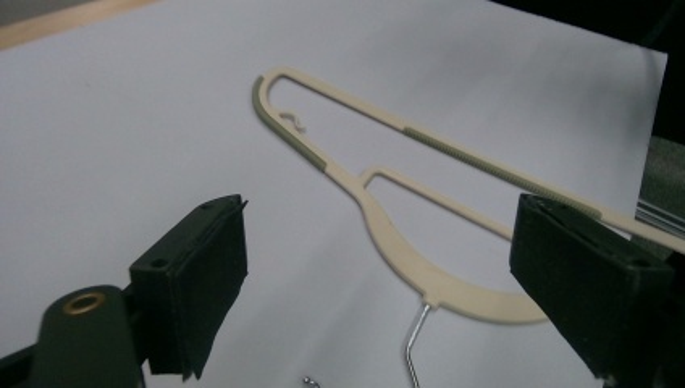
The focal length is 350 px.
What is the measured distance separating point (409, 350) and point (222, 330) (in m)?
0.092

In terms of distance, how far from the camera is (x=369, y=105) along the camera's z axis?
0.295 m

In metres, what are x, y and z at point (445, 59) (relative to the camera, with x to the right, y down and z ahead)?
(0.105, -0.139, 0.360)

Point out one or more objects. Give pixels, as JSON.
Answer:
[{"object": "hanger", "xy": [406, 259]}]

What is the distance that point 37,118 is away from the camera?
25.6 centimetres

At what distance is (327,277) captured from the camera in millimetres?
194

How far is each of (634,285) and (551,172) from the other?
228 mm

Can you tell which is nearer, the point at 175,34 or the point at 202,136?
the point at 202,136

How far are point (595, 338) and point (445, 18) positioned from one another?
0.433m

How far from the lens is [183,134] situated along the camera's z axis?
0.845ft

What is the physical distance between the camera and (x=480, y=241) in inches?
8.56

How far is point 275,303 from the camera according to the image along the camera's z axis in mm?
183

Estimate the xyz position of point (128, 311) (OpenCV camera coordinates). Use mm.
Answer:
(-39, 21, 64)

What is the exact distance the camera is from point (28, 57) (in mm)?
305

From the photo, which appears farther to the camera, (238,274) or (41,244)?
(41,244)

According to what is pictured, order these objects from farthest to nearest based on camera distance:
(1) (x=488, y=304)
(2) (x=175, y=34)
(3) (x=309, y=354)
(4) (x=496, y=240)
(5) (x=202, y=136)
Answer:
(2) (x=175, y=34), (5) (x=202, y=136), (4) (x=496, y=240), (1) (x=488, y=304), (3) (x=309, y=354)

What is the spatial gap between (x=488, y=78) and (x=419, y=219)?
0.649ft

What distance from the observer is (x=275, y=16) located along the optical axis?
38.9 centimetres
